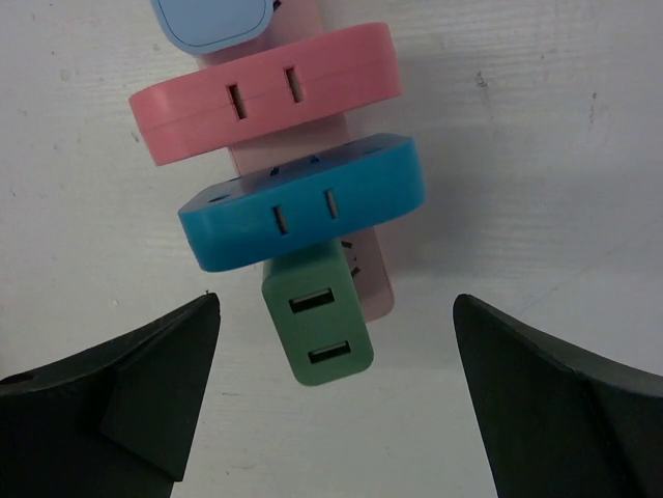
What is the fingertip distance to the pink socket strip at (291, 85)?
A: 17.6 centimeters
B: 8.2 centimeters
C: 37.8 centimeters

B

does the green plug at (309, 293) fall within 1.7 centimeters of gripper tips
A: No
B: Yes

A

